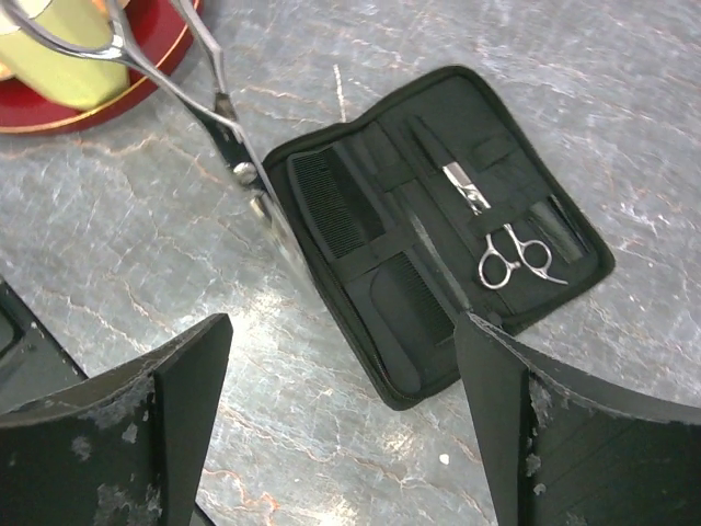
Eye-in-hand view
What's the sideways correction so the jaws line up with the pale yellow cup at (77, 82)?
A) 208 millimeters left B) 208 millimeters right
A
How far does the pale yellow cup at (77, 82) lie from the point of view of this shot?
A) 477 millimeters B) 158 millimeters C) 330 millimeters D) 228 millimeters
C
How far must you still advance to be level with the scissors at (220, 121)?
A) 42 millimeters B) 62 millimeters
A
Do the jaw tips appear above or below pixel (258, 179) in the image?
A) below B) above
A
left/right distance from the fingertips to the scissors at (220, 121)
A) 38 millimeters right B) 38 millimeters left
B
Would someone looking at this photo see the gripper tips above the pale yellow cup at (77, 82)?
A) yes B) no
B
